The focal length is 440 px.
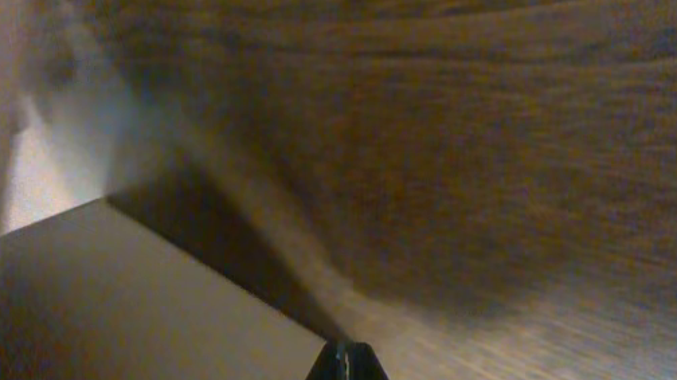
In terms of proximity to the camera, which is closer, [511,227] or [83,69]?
[511,227]

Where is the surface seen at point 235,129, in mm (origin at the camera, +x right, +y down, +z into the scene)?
(-30, -17, 127)

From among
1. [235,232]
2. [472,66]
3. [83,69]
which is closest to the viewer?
[472,66]

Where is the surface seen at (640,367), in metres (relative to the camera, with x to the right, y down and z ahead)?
(0.050, 0.029, 0.069)

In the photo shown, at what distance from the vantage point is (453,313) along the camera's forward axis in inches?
3.72

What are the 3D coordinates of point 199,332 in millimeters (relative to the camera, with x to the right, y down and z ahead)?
(-46, 47, 144)

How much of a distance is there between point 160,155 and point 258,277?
0.06 metres

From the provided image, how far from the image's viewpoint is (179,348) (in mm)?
138

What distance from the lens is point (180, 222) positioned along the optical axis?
0.19m

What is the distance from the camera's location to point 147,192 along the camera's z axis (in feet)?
0.66

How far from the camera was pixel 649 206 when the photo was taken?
60 millimetres

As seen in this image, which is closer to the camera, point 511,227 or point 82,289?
point 511,227

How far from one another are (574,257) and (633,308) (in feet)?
0.04

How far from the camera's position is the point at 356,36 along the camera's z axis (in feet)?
0.28

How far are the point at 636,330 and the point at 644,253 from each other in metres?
0.01

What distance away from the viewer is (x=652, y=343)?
0.218ft

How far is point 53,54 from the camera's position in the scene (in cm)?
21.8

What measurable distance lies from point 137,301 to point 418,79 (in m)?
0.13

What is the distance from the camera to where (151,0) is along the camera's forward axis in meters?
0.13

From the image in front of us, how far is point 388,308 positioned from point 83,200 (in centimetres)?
25.9

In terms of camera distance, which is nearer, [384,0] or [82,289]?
[384,0]

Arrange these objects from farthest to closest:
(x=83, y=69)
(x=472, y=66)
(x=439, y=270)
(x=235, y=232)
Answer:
(x=83, y=69)
(x=235, y=232)
(x=439, y=270)
(x=472, y=66)

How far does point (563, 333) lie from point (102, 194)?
25.3cm
